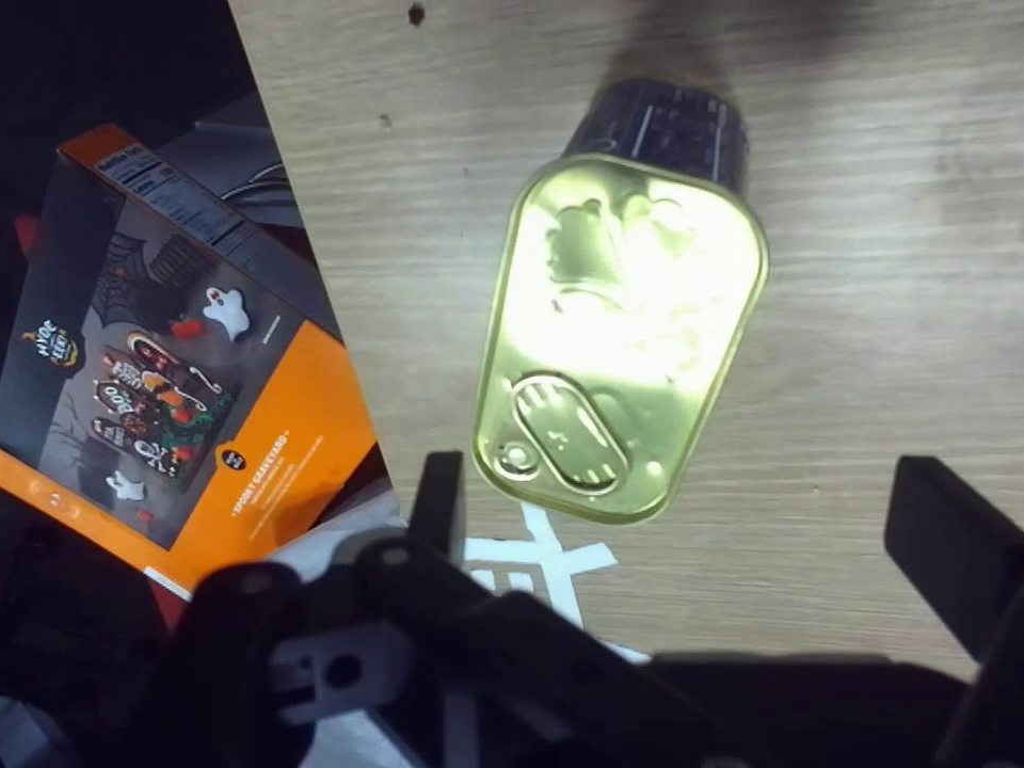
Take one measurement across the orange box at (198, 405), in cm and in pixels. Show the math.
True span ≈ 23.9 cm
Endpoints: (25, 285), (332, 499)
Span in the image = sqrt((332 - 25)^2 + (499 - 285)^2) = 374 px
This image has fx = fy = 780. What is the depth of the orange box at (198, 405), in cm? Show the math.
Distance = focal length * true span / span in the image = 780 * 23.9 / 374 = 49.8 cm
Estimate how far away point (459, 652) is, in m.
0.091
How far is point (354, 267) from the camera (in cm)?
26.6
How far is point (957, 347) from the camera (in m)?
0.236
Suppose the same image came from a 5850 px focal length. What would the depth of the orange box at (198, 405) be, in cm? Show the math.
Distance = focal length * true span / span in the image = 5850 * 23.9 / 374 = 373.8 cm
